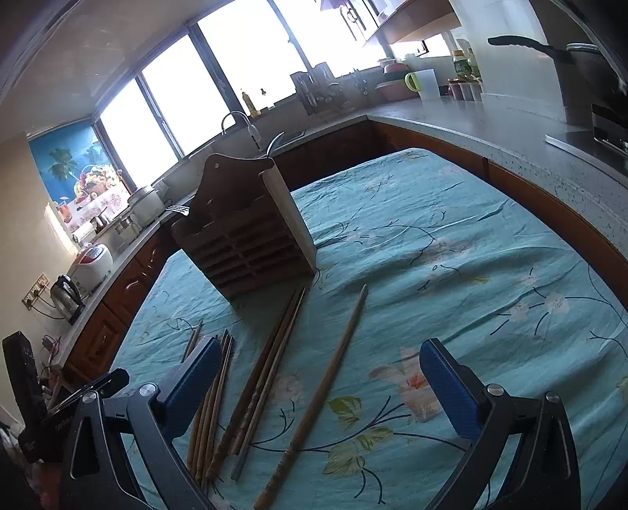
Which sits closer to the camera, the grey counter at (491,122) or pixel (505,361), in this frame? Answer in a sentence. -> Pixel (505,361) is the nearer one.
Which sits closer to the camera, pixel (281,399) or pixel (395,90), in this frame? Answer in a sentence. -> Pixel (281,399) is the nearer one.
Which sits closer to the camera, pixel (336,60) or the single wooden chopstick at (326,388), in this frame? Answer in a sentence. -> The single wooden chopstick at (326,388) is the nearer one.
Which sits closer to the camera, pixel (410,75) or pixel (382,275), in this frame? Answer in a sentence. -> Pixel (382,275) is the nearer one.
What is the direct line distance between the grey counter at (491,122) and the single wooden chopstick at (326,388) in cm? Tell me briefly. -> Close to 53.9 cm.
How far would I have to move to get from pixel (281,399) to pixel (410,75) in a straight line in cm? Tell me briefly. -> Straight line: 118.3 cm.
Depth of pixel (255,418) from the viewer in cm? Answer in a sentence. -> The depth is 16.3 cm.
